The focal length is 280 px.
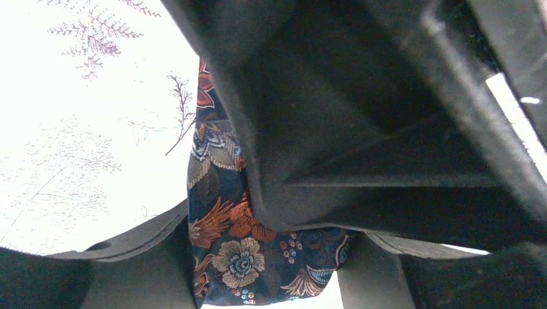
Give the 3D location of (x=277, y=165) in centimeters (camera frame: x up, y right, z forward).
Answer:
(-0.2, 0.1, 7.0)

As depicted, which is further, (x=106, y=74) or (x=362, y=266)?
(x=106, y=74)

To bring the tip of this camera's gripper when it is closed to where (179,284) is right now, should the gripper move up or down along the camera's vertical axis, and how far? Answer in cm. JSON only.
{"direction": "down", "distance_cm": 2.6}

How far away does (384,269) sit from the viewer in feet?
0.241

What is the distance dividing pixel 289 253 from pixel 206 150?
0.166ft

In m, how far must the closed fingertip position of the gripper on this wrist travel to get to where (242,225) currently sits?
0.056

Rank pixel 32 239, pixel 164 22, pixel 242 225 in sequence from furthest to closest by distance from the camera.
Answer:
pixel 32 239, pixel 164 22, pixel 242 225

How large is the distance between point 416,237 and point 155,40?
141 millimetres

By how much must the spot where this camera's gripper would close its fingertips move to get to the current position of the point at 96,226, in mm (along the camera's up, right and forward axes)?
(-21, -100, 8)

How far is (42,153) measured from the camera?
14.9 cm

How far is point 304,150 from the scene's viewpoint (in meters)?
0.062

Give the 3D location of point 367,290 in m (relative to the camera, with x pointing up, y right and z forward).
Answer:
(-0.041, 0.029, 0.086)

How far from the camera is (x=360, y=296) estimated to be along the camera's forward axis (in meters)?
0.093

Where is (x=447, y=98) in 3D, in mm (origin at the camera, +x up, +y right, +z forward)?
(7, 19, 30)

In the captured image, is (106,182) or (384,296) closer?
(384,296)

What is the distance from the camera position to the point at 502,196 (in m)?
0.045

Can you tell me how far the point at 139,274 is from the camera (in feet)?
0.220

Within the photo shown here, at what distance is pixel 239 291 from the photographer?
0.103 m

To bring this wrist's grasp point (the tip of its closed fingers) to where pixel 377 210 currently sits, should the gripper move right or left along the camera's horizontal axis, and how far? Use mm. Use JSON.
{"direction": "right", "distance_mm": 27}

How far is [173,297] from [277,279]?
0.037m

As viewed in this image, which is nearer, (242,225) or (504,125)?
(504,125)

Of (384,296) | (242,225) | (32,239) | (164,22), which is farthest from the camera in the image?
(32,239)

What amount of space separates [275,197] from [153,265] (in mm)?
39

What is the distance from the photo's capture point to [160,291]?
8.0 centimetres

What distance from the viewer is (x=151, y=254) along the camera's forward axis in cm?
7.4

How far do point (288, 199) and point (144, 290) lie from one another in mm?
45

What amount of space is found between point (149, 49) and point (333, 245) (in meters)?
0.126
